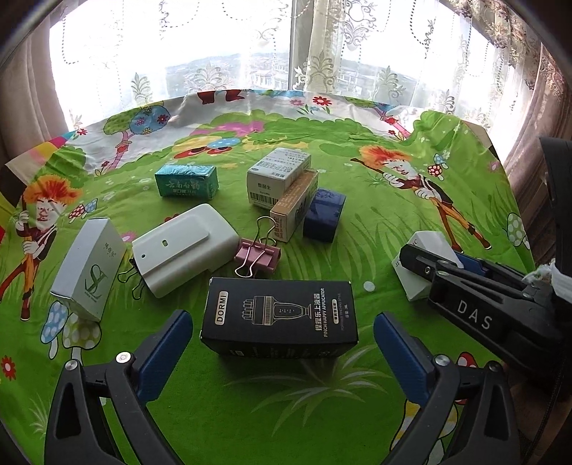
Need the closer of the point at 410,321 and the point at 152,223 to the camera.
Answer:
The point at 410,321
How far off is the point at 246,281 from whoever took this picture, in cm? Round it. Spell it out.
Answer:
Twelve centimetres
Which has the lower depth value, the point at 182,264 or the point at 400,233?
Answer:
The point at 182,264
